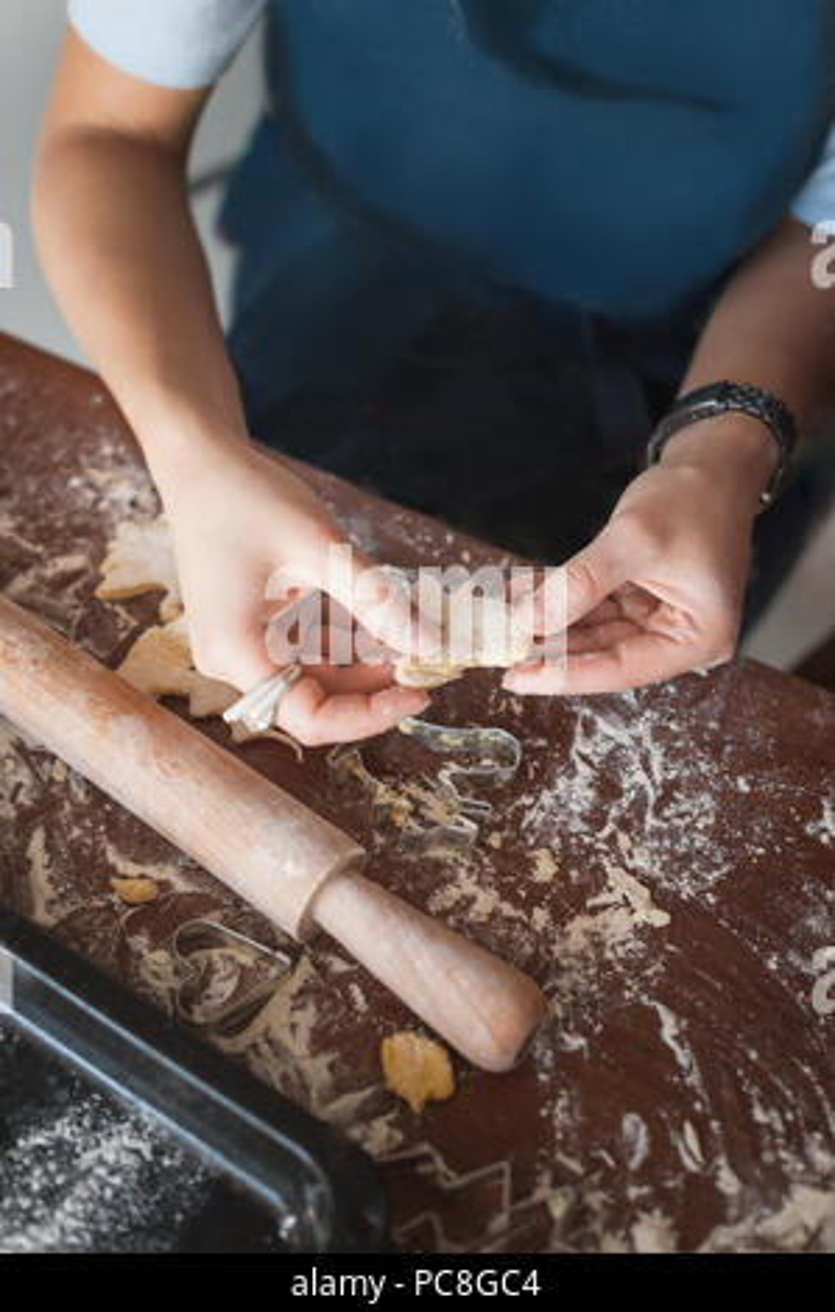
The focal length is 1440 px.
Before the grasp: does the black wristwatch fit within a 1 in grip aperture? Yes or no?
no
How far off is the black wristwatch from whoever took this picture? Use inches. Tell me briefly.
25.9 in from the camera.
